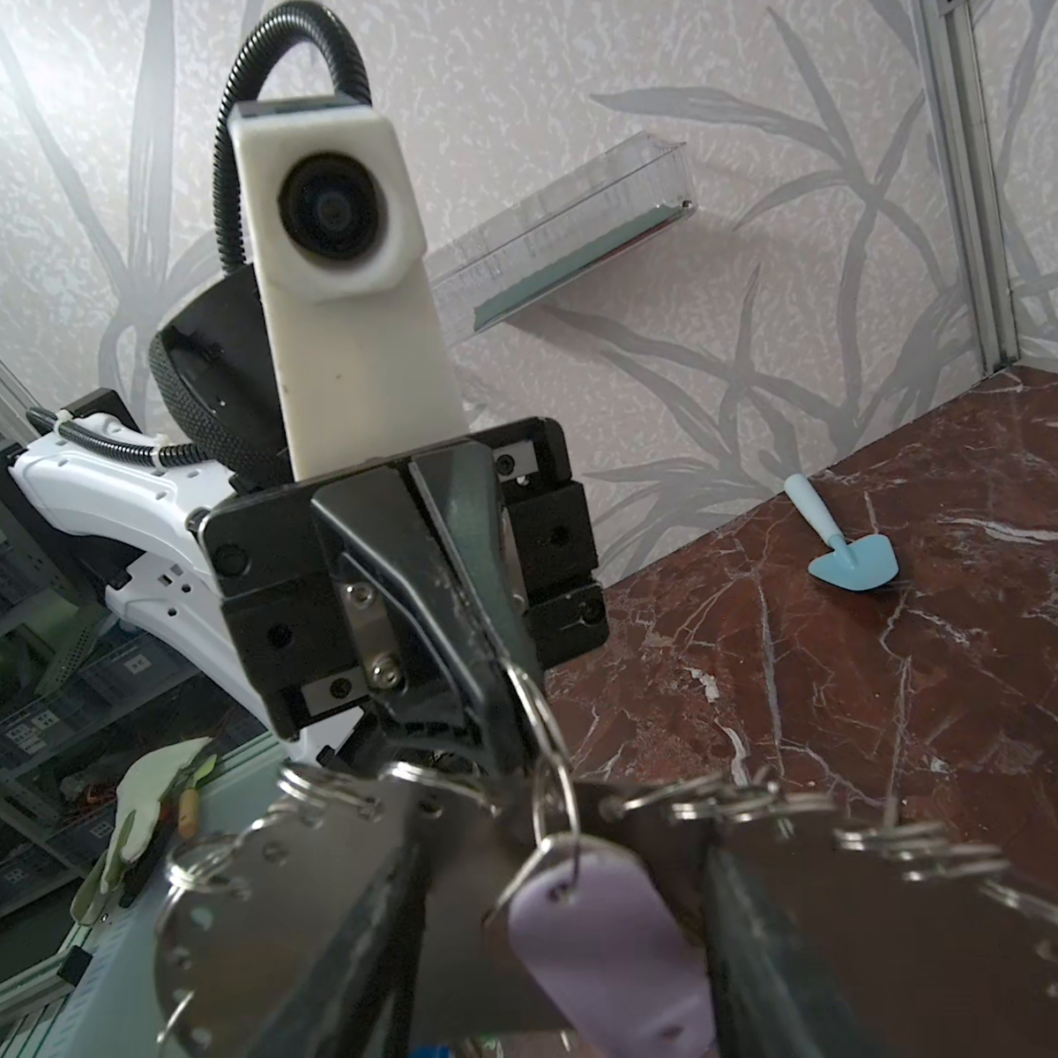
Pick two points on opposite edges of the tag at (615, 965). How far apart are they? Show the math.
Real size ≈ 2.2 cm
Edges: (558, 1007), (675, 922)
Size in pixels = √((675 - 558)² + (1007 - 922)²) = 145 px
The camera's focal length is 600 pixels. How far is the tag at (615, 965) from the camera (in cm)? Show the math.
Distance = focal length · real size / size in pixels = 600 · 2.2 / 145 = 9.1 cm
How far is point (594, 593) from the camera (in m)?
0.181
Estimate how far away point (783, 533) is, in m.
0.651
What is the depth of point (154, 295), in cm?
63.5
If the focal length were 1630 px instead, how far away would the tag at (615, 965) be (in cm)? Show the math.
Distance = focal length · real size / size in pixels = 1630 · 2.2 / 145 = 24.7 cm
